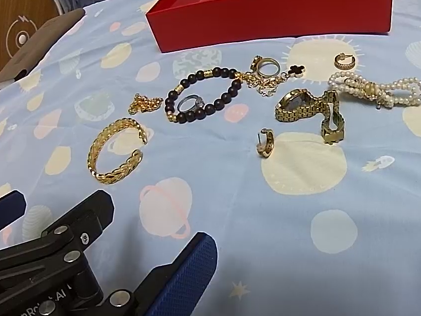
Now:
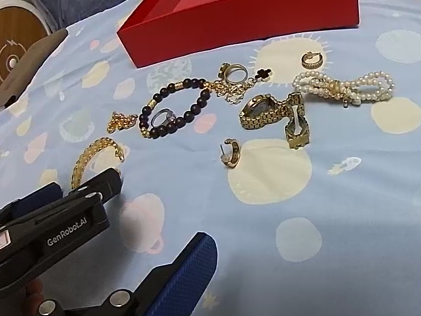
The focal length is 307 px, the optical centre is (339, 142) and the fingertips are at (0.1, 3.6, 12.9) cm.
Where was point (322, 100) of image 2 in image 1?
[356, 100]
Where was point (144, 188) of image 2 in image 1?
[169, 172]
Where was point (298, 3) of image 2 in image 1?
[334, 5]
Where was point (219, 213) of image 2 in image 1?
[251, 202]
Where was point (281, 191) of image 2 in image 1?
[316, 184]
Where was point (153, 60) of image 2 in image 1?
[180, 47]
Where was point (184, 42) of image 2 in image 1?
[213, 32]
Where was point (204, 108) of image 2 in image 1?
[235, 98]
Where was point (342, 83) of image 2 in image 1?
[377, 86]
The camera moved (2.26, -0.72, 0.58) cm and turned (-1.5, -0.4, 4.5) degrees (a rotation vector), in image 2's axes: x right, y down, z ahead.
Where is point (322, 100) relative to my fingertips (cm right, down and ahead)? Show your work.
Match in image 1: (356, 100)
Lens distortion: small
With the camera's turn undone = (356, 100) rotated by (1.5, 0.4, -4.5) degrees = (355, 90)
Disparity in x = 355 - 322 = 33 px
Pixels from centre = 355 - 339 = 16 px
Depth = (focal length * move right - pixels from centre * move ahead) / disparity = (307 * 2.26 - 16 * 0.58) / 33 = (693.82 - 9.28) / 33 = 684.54 / 33 = 20.7 cm
Right of the camera = (x - centre x) * depth / focal length = (322 - 339) * 20.7 / 307 = -1.1 cm
Down from the camera = (y - centre y) * depth / focal length = (100 - 142) * 20.7 / 307 = -2.8 cm
Offset = (right, down, depth) - fingertips = (-1.1, -2.8, 20.7) - (0.1, 3.6, 12.9) = (-1.2, -6.4, 7.8) cm
Between the fingers? no
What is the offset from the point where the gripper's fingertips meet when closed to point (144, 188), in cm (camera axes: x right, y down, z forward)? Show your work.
Match in image 1: (169, 172)
Lens distortion: too large to triangulate
Depth by eye ≈ 17.9 cm
Right of the camera ≈ -13.4 cm
Down from the camera ≈ 3.2 cm
Offset = (right, down, depth) - fingertips = (-13.4, 3.2, 17.9) - (0.1, 3.6, 12.9) = (-13.5, -0.4, 5.0) cm
Between the fingers? no
